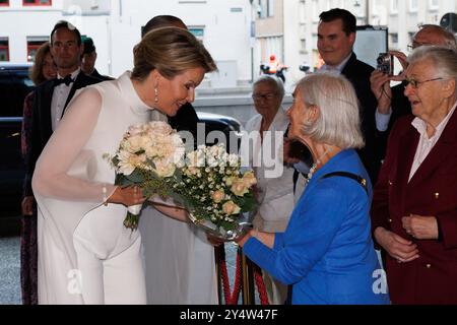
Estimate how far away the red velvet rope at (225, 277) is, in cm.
562.1
